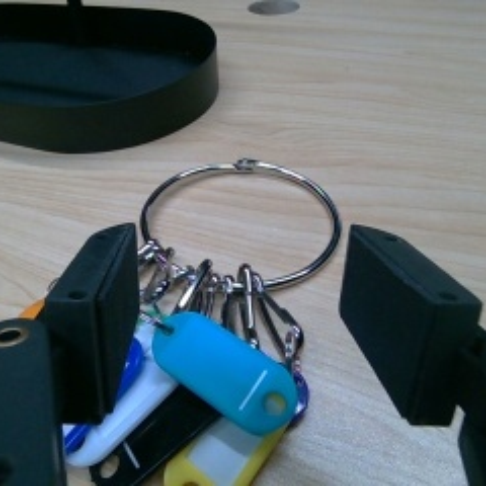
> i wonder if the coloured tags is wider than 4 cm
(Y/N)
N
> What's the span of the coloured tags along its longest direction, in cm? Tell me briefly.
4.6 cm or so.
> How far does the camera sit from the coloured tags, in cm? Tell me briefly.
Depth: 12.9 cm.
